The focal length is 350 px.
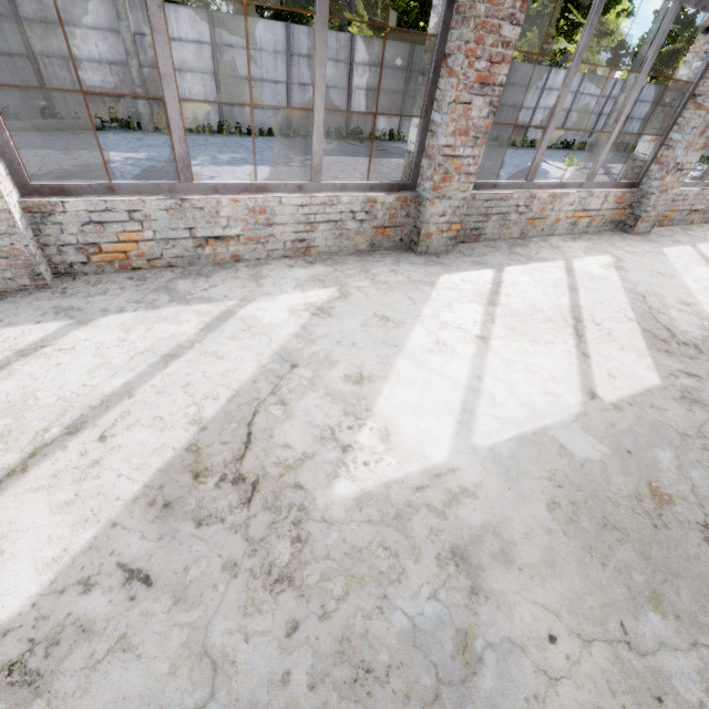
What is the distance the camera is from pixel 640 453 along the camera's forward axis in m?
2.49

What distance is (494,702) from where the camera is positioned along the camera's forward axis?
55.9 inches

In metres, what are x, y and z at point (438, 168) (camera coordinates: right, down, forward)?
(0.94, -2.09, 4.00)

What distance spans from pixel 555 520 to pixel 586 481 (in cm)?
42

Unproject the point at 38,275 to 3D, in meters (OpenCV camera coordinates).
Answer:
(-2.77, -0.69, 3.10)

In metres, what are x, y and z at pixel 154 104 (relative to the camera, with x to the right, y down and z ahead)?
(-7.82, -9.77, 13.86)

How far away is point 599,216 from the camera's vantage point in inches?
235

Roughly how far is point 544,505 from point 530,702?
0.94 metres

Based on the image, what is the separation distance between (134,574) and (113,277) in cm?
287

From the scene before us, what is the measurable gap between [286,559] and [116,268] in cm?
326

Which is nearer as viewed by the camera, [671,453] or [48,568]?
[48,568]

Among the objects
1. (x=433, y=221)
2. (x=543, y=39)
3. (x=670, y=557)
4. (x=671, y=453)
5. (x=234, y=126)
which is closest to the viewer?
(x=670, y=557)

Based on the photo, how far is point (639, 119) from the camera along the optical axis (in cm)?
2444

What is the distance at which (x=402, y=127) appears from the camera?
18219 mm

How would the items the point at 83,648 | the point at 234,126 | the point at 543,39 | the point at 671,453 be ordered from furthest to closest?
the point at 543,39
the point at 234,126
the point at 671,453
the point at 83,648

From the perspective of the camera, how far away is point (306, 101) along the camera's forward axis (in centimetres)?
1587

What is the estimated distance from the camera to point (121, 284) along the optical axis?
3.38m

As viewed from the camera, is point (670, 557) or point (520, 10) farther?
point (520, 10)

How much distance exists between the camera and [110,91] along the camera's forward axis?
13.2 metres

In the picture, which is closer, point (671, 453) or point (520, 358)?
point (671, 453)

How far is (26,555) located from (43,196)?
9.48 ft

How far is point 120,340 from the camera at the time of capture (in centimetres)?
279

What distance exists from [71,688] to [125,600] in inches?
11.3
